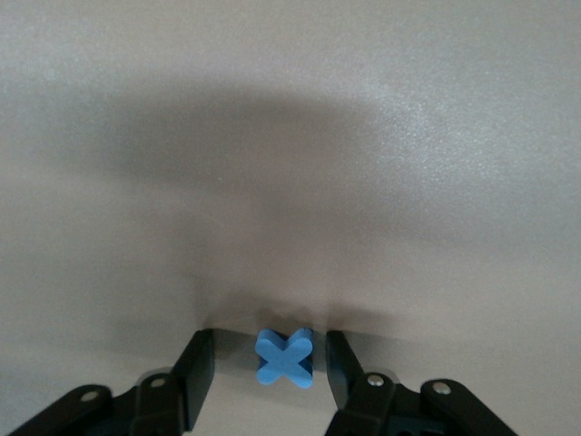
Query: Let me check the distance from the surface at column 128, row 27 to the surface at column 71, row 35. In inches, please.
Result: 0.9
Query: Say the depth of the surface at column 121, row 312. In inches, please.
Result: 6.1
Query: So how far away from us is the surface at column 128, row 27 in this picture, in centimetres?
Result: 12.7
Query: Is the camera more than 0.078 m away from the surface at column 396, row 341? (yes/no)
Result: yes
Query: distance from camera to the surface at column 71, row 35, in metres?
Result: 0.129
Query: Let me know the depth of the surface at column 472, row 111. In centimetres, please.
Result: 12.5
